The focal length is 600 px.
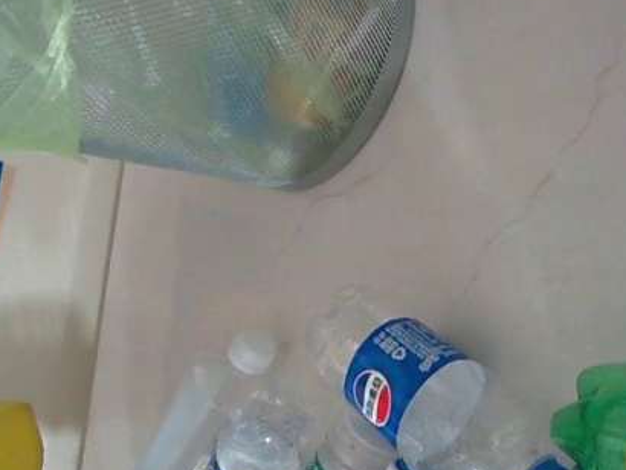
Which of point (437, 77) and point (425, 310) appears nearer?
point (425, 310)

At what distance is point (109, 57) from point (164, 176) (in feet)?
1.282

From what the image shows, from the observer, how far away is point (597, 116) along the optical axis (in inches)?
11.06

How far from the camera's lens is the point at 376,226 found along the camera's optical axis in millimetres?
389

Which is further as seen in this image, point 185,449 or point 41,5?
point 185,449

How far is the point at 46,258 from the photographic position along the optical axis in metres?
0.769

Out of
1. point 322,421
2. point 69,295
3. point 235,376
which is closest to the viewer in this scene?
point 322,421

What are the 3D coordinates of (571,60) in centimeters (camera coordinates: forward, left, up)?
(29.7, -13.1, 8.8)

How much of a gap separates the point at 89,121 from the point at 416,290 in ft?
0.668

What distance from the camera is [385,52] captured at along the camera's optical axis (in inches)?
14.87

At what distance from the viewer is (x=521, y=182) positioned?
0.309 metres

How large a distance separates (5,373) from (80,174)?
264mm

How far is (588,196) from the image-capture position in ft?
0.912

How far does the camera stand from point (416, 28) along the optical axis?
39.0 cm

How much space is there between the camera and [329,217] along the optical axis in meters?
0.428

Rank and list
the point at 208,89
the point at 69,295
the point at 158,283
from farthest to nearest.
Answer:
the point at 69,295
the point at 158,283
the point at 208,89

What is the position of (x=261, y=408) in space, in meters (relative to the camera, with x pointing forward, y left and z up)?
(0.374, 0.031, -0.107)

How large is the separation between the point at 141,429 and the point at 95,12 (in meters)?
0.456

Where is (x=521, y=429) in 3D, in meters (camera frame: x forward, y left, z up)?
(0.261, -0.091, -0.085)

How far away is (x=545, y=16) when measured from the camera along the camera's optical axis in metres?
0.312

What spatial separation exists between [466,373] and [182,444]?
253 mm

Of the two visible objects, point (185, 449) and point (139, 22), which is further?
point (185, 449)

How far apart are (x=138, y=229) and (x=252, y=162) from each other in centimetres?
34.9
